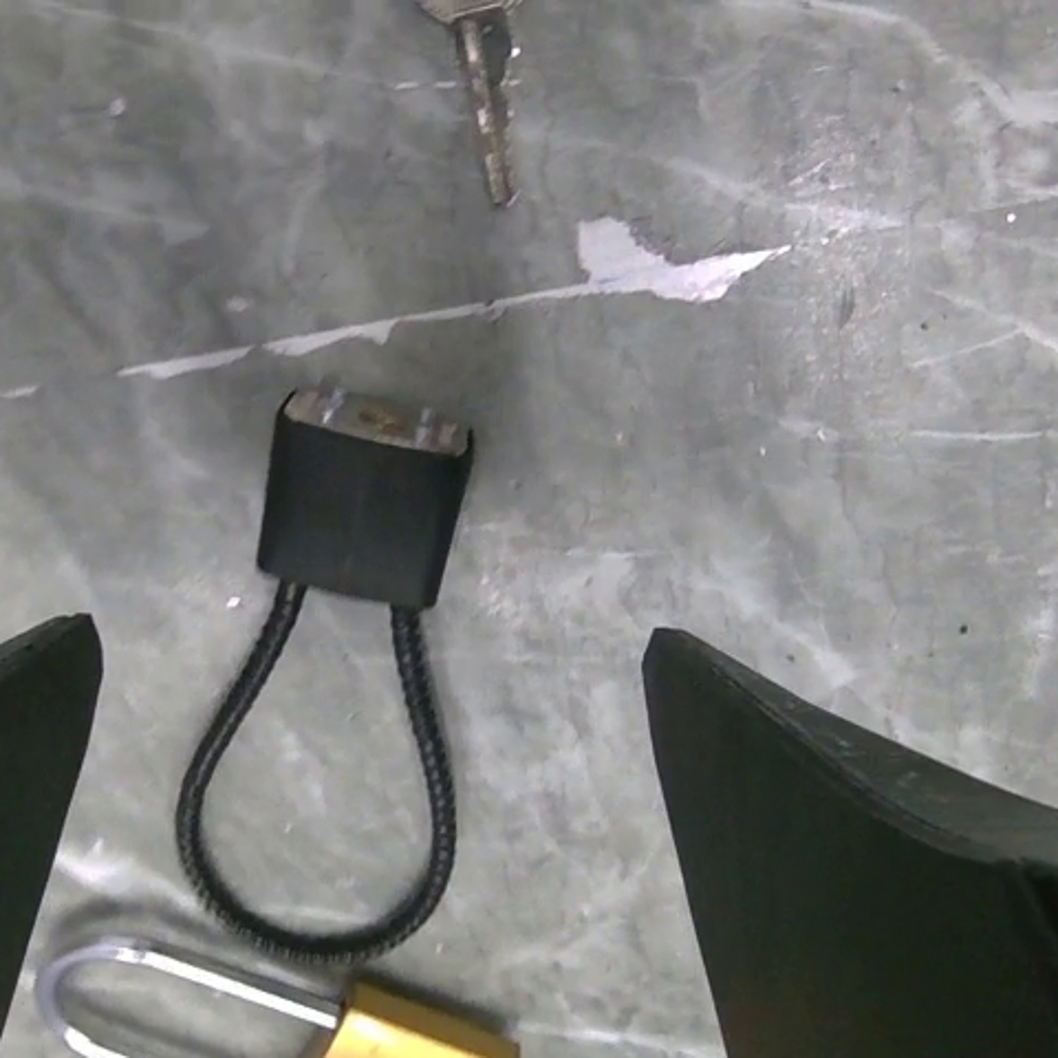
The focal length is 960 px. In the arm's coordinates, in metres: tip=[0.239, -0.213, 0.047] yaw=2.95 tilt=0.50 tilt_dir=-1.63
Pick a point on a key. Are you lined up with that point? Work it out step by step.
Key: pixel (486, 76)
Spot straight below the gripper: (382, 596)
Offset right in the image ~ 0.014 m
Offset up in the image ~ 0.083 m
Image right, in the arm's axes = (cos(yaw), sin(yaw)) = (cos(2.95), sin(2.95)) = (-0.982, 0.190)
Image up, in the arm's axes = (-sin(yaw), cos(yaw)) = (-0.190, -0.982)
Move = offset right * image right + offset up * image up = 0.014 * (-0.982, 0.190) + 0.083 * (-0.190, -0.982) = (-0.030, -0.079) m
Target = tip + move = (0.239, -0.213) + (-0.030, -0.079) = (0.209, -0.292) m
Distance to move = sqrt((-0.030)**2 + (-0.079)**2) = 0.085 m
Lined up (within 0.02 m)? 0.085 >= 0.02, so no
